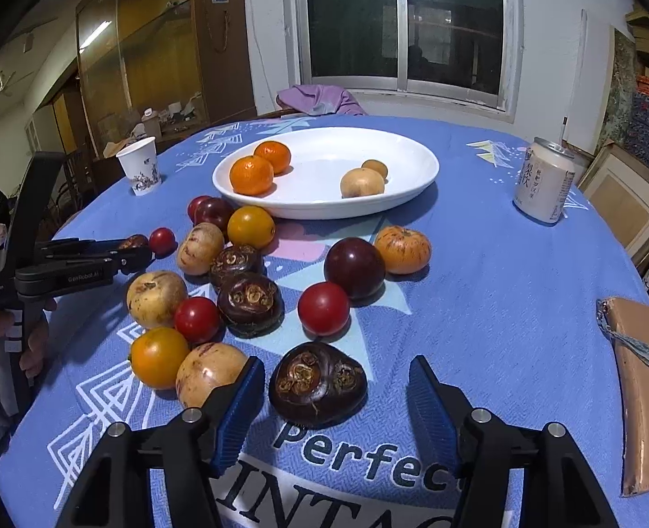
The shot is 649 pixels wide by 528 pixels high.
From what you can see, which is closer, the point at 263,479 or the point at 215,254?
the point at 263,479

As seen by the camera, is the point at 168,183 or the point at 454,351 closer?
the point at 454,351

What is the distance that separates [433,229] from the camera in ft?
0.781

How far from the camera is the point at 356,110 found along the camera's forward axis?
3.239 ft

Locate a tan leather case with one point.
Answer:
[647, 401]

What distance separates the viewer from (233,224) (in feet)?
0.692

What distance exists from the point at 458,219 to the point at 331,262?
15.7 centimetres

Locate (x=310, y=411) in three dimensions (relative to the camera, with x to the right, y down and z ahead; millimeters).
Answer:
(-7, 65, 111)

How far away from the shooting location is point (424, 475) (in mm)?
94

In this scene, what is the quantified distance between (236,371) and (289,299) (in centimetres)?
7.7

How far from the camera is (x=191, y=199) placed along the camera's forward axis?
331 millimetres

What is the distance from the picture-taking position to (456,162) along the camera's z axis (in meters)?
0.366

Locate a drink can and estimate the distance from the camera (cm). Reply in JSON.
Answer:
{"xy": [545, 181], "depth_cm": 21.7}

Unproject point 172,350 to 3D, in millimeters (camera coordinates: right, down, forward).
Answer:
(-83, 44, 129)

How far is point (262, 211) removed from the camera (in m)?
0.219

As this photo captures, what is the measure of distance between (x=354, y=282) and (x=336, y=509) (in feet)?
0.413

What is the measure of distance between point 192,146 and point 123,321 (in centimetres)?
51.2

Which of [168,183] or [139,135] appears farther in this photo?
[139,135]

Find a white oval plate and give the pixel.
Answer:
(409,185)

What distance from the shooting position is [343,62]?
4.093 feet

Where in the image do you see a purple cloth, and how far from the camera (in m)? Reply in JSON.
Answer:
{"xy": [319, 99], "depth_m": 1.047}
